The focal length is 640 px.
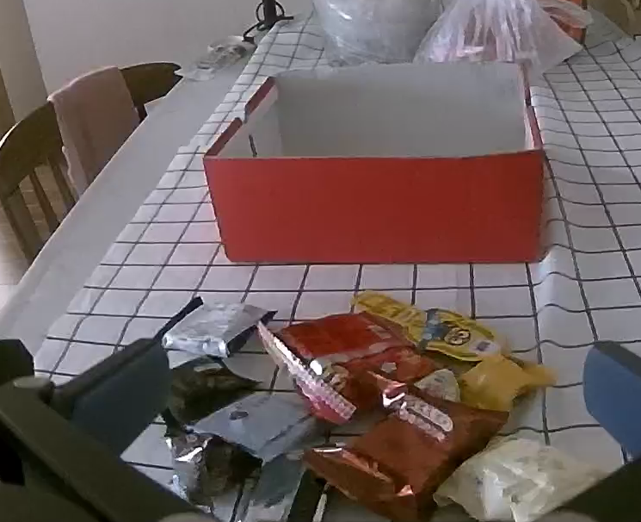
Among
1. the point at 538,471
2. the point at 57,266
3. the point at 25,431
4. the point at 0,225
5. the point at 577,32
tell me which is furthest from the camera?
the point at 0,225

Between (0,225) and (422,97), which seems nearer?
(422,97)

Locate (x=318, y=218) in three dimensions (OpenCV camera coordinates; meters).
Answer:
(-0.002, -0.035, 0.534)

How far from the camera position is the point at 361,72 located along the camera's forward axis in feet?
2.185

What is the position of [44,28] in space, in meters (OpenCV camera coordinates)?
(-0.677, -0.536, 1.368)

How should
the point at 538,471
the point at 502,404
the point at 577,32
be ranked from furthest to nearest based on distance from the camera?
1. the point at 577,32
2. the point at 502,404
3. the point at 538,471

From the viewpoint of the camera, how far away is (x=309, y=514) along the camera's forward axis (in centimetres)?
33.6

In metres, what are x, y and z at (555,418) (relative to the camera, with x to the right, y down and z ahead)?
(0.147, 0.103, 0.382)

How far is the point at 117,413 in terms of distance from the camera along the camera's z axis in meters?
0.107

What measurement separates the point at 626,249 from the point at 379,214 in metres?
0.219

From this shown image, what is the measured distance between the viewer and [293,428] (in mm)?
378

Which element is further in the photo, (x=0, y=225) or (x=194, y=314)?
(x=0, y=225)

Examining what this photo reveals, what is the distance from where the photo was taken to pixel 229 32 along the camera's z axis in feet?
4.389

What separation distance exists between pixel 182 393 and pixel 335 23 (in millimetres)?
707

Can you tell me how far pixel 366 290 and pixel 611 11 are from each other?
81.0 centimetres

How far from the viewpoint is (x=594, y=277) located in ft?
1.601

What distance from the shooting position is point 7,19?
265.9cm

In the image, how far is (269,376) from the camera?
461 millimetres

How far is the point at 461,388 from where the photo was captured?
0.412 meters

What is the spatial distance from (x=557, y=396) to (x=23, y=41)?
121.87 inches

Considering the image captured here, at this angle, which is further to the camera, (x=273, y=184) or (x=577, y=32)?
(x=577, y=32)

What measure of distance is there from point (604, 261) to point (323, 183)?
24.4cm

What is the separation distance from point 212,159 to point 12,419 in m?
0.459
